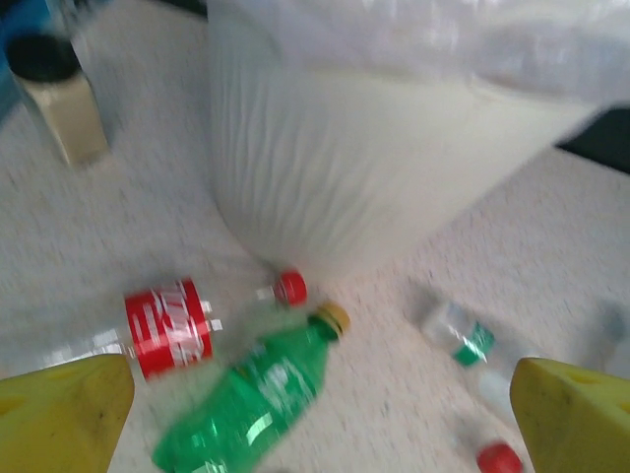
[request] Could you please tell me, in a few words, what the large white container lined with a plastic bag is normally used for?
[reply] Holding rubbish
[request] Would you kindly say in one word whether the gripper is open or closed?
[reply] Open
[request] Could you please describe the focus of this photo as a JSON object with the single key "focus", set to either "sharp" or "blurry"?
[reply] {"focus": "blurry"}
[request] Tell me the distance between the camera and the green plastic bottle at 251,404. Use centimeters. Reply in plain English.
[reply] From where the picture was taken, the green plastic bottle at 251,404 is about 24 cm away.
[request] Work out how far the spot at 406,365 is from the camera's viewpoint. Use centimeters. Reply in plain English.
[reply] From the look of it, the spot at 406,365 is 34 cm from the camera.
